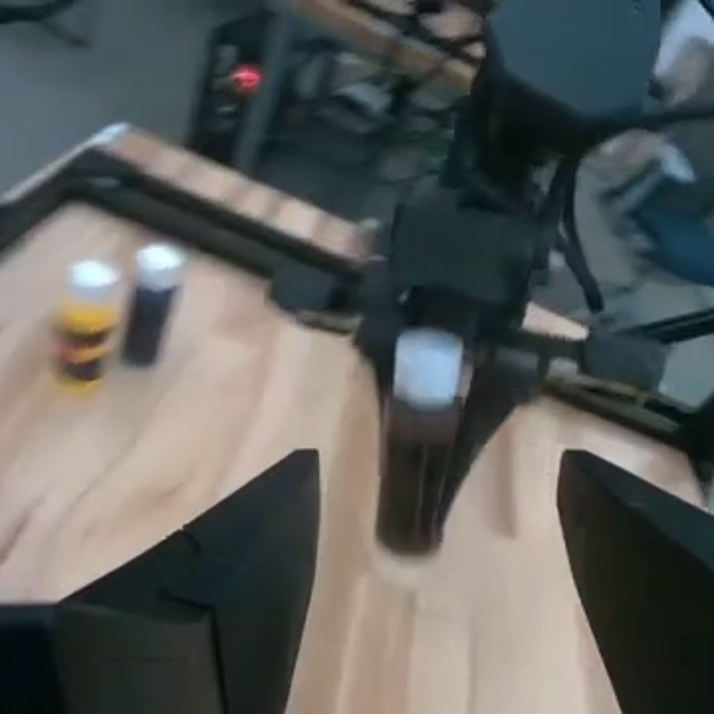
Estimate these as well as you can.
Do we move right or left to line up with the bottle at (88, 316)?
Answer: left
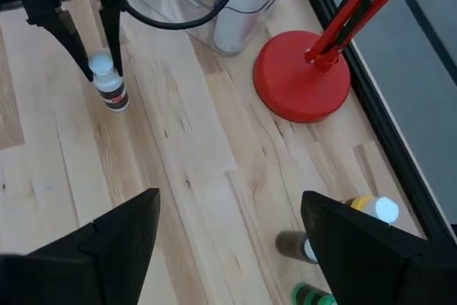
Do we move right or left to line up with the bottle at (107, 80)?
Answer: left
